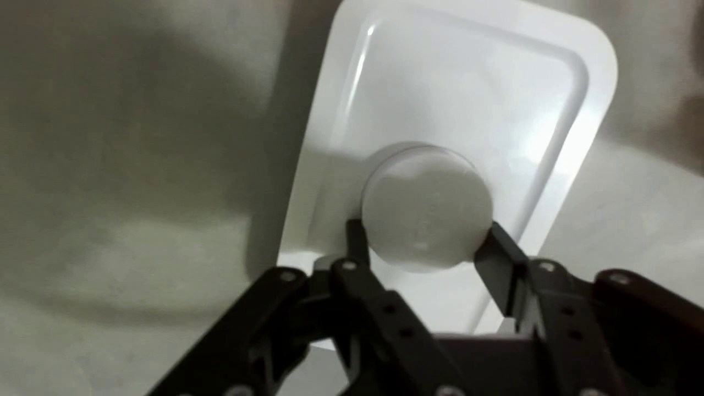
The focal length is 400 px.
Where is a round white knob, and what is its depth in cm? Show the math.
Position in the image: (429, 203)
Edges: (409, 148), (444, 269)
Size in the image = √((444 − 409)² + (269 − 148)²) = 126 px
Real size ≈ 5.3 cm
Depth = focal length × real size ÷ size in the image = 400 × 5.3 ÷ 126 = 16.8 cm
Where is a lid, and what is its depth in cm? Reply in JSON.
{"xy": [467, 94], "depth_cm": 16.3}
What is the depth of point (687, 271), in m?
0.23
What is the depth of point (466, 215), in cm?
16.3
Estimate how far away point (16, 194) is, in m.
0.18
